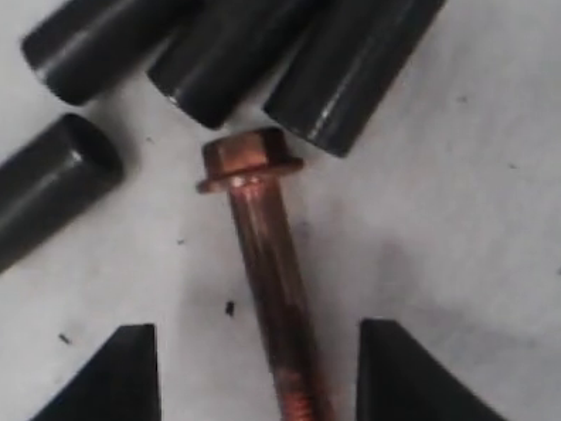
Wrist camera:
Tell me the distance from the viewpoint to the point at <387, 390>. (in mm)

99 millimetres

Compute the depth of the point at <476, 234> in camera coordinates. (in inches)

5.2 inches

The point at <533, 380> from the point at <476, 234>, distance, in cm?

2.8 centimetres

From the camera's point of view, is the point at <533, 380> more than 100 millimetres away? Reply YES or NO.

YES

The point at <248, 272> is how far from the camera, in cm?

13.1 centimetres

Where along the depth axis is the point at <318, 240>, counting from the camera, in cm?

13.7 centimetres

